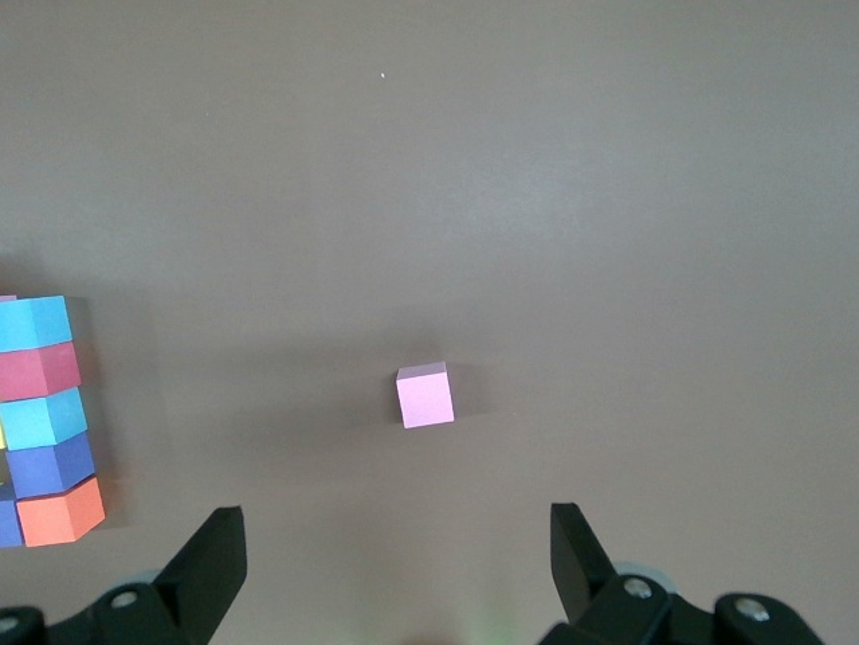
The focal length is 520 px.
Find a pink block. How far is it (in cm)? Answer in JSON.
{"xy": [422, 383], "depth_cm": 60.9}
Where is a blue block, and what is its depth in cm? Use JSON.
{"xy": [40, 422], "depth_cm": 62.3}
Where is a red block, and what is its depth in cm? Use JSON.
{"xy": [46, 370], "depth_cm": 62.5}
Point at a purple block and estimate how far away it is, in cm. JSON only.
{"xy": [51, 469], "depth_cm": 63.0}
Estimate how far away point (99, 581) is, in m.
0.717
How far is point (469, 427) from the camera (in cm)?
67.8
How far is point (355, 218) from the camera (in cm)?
64.5
